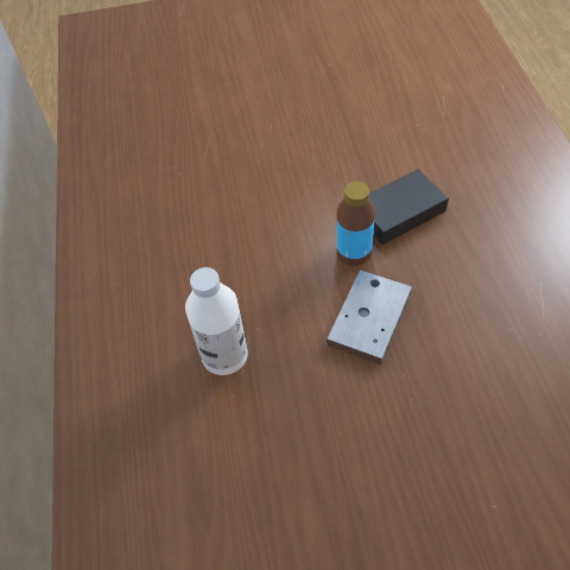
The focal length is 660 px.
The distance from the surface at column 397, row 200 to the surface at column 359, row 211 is 12.4 centimetres.
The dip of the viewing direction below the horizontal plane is 55 deg.
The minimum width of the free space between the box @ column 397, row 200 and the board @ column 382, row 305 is 6.2 centimetres.
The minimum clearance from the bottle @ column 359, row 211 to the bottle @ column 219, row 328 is 17.6 centimetres.
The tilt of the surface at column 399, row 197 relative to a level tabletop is 0 deg.
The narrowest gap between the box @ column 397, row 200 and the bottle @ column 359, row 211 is 1.4 centimetres.
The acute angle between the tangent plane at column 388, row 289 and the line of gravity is 90 deg.
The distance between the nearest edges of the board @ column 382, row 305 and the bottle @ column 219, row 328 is 9.9 centimetres.
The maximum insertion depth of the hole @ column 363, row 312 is 0.7 centimetres.
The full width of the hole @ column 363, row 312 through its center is 1.5 centimetres.
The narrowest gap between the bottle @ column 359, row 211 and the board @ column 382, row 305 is 1.9 centimetres.
